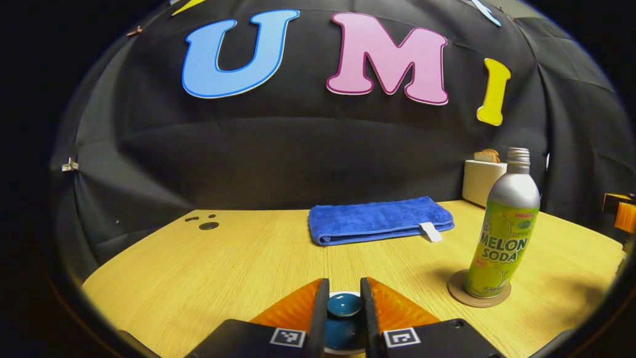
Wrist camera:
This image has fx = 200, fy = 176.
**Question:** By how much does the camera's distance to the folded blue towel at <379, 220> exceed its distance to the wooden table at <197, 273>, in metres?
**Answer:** 0.151 m

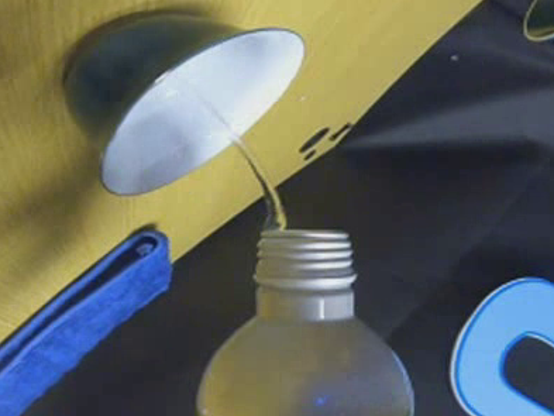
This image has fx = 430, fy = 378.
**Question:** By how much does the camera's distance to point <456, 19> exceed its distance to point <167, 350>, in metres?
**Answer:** 0.095 m

